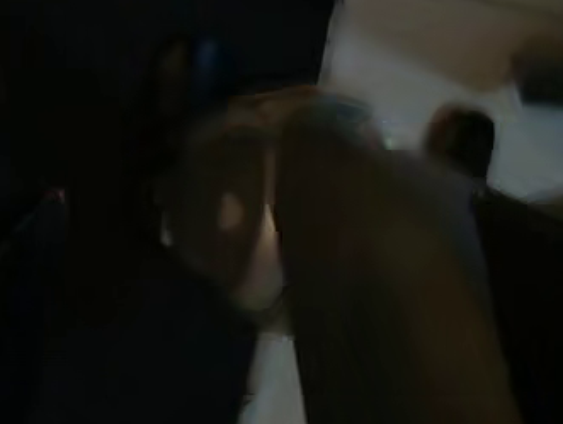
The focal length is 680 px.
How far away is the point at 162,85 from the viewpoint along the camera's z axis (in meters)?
0.576

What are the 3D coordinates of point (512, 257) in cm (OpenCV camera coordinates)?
(3.1, 0.6, 9.5)

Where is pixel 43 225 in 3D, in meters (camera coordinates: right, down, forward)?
(-0.032, 0.002, 0.090)

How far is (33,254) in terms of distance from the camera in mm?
82

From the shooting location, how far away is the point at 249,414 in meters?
0.665

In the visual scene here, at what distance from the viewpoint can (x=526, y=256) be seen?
93mm

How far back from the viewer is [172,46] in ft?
1.890

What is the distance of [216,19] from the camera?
0.581 metres

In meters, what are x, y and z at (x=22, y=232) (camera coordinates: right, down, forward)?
(-0.032, 0.003, 0.082)

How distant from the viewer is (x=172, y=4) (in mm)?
570

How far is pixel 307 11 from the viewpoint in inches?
23.43

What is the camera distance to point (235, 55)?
59.0cm

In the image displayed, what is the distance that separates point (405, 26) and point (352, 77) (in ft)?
0.234
